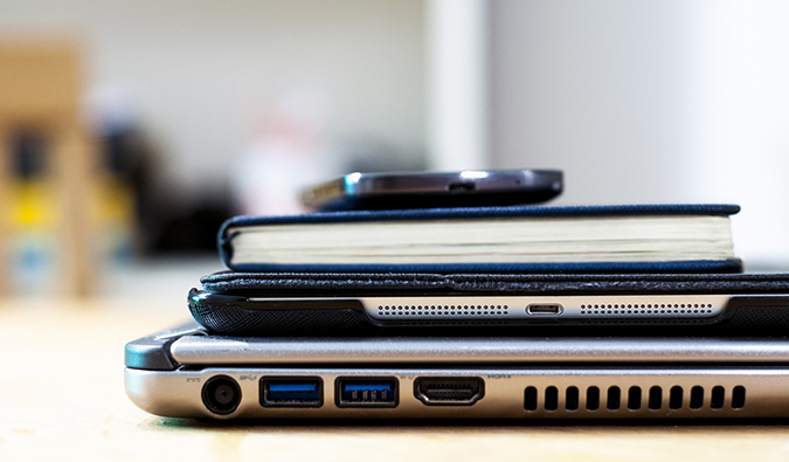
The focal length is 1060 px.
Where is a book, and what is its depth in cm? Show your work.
Position in the image: (492, 240)
Edge pixels: (219, 243), (731, 236)
Apparent size = sqrt((731 - 219)^2 + (243 - 236)^2) = 512 px
Real size: about 11.7 cm
Distance = focal length * real size / apparent size = 1060 * 11.7 / 512 = 24.2 cm
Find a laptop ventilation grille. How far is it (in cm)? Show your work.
Position in the image: (631, 399)
Edge pixels: (524, 399), (743, 397)
Apparent size = sqrt((743 - 524)^2 + (399 - 397)^2) = 219 px
Real size: about 4.8 cm
Distance = focal length * real size / apparent size = 1060 * 4.8 / 219 = 23.2 cm
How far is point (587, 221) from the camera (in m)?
0.238
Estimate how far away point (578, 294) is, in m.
0.231
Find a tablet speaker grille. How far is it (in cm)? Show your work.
Position in the image: (645, 309)
Edge pixels: (581, 309), (711, 309)
Apparent size = 711 - 581 = 130 px
Real size: about 2.8 cm
Distance = focal length * real size / apparent size = 1060 * 2.8 / 130 = 22.8 cm
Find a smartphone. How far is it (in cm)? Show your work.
Position in the image: (435, 190)
Edge pixels: (302, 194), (561, 185)
Apparent size = sqrt((561 - 302)^2 + (194 - 185)^2) = 259 px
Real size: about 6.4 cm
Distance = focal length * real size / apparent size = 1060 * 6.4 / 259 = 26.2 cm
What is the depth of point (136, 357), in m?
0.233
